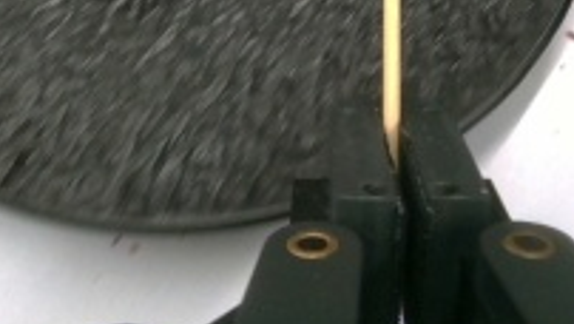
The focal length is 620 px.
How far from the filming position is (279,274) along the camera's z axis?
6.8 cm

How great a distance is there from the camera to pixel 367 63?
0.146 metres

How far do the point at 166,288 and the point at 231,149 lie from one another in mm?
37

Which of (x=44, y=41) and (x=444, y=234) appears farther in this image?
(x=44, y=41)

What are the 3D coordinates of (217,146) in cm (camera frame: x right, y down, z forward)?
(-1.5, -0.4, 13.9)

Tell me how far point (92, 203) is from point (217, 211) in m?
0.026

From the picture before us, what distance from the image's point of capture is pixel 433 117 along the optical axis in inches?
3.64

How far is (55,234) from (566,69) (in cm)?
13.6

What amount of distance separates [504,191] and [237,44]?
7.5cm

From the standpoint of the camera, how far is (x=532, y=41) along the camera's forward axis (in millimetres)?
137

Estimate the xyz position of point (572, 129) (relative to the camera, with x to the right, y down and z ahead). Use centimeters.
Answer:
(7.3, -0.8, 15.3)

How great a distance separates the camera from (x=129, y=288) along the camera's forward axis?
14.8 cm

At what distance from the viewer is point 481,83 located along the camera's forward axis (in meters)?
0.136

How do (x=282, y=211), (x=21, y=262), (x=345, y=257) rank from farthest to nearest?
(x=21, y=262), (x=282, y=211), (x=345, y=257)

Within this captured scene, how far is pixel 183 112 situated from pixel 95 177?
0.080 ft

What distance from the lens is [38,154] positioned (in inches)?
5.41

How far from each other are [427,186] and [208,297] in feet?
0.273

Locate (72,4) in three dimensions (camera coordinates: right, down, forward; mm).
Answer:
(-55, -41, 158)

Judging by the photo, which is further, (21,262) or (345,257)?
(21,262)

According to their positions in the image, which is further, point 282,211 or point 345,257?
point 282,211

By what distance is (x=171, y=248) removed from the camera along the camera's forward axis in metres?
0.150

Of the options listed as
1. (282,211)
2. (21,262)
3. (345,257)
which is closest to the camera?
(345,257)

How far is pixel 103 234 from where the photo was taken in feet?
0.499
